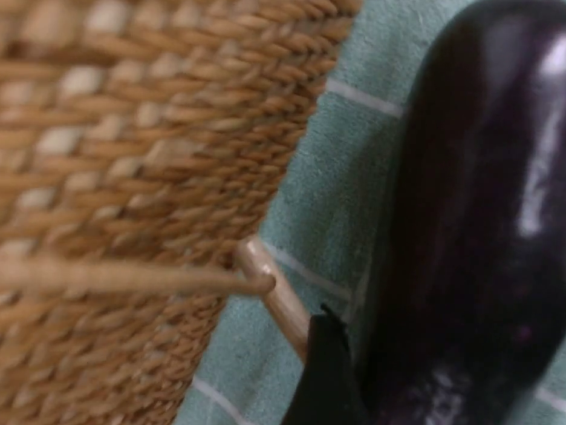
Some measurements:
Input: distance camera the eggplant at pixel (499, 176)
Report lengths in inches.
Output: 3.7 inches
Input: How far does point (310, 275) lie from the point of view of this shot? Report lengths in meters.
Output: 0.153 meters
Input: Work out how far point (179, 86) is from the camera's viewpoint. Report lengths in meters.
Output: 0.080 meters
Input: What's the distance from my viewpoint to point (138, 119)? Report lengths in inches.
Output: 3.0 inches
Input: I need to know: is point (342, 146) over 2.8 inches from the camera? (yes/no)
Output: Yes
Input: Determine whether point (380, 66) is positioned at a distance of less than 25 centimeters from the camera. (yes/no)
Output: Yes
